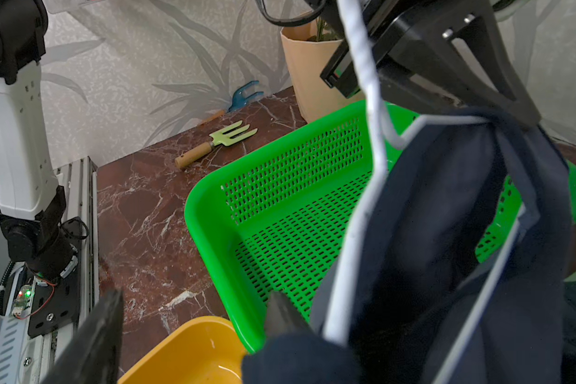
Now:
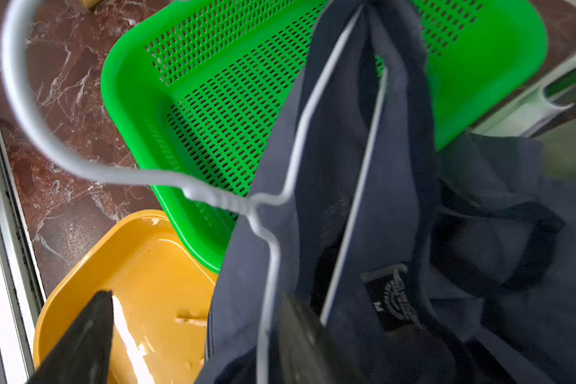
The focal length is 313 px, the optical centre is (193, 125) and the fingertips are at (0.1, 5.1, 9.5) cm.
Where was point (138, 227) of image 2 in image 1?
[199, 343]
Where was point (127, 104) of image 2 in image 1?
[205, 228]
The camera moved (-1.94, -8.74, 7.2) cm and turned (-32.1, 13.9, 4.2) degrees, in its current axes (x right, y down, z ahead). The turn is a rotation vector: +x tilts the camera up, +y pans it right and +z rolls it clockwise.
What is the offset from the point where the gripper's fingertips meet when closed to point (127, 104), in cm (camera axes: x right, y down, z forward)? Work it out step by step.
In image 1: (205, 228)
Lens distortion: small, but non-square pixels can throw off triangulation
Depth by eye ~ 31.9 cm
Right of the camera = (x - centre x) * depth / focal length = (127 - 193) * 31.9 / 313 = -6.7 cm
Down from the camera = (y - centre y) * depth / focal length = (104 - 125) * 31.9 / 313 = -2.1 cm
Offset = (right, down, depth) - fingertips = (-6.7, -2.1, 31.9) - (0.1, 5.1, 9.5) = (-6.8, -7.2, 22.4) cm
Between the fingers? no
